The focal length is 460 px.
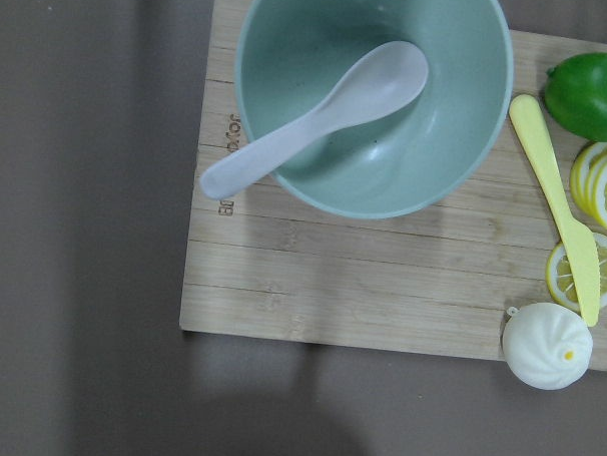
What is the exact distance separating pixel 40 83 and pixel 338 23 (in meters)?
0.22

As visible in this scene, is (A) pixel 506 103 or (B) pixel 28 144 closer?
(A) pixel 506 103

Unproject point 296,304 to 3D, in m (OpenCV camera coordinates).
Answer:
(-0.005, 0.055, 0.332)

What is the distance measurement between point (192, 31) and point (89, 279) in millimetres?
195

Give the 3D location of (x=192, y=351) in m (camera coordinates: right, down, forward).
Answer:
(-0.082, 0.092, 0.345)

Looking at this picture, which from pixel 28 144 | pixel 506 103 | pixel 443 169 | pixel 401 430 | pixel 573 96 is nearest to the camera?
pixel 506 103

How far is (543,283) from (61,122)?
0.37 meters

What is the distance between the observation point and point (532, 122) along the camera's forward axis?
32.6 cm

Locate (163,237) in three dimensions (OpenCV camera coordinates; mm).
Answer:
(-102, 7, 340)

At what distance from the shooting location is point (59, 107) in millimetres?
332

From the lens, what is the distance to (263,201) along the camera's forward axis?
1.072 feet

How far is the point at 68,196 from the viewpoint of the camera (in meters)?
0.34

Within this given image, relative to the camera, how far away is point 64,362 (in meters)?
0.34

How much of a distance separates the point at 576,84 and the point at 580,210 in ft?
0.31

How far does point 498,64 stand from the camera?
0.23 m

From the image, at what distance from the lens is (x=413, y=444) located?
357 millimetres

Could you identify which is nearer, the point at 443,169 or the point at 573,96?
the point at 443,169

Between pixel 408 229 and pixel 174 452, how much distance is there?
24.0 centimetres

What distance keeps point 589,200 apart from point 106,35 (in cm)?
36.5

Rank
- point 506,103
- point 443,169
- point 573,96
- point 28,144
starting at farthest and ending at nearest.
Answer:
point 28,144, point 573,96, point 443,169, point 506,103

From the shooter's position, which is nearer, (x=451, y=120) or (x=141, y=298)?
(x=451, y=120)

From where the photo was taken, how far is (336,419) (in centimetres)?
35.3

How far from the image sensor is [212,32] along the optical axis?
0.32 meters
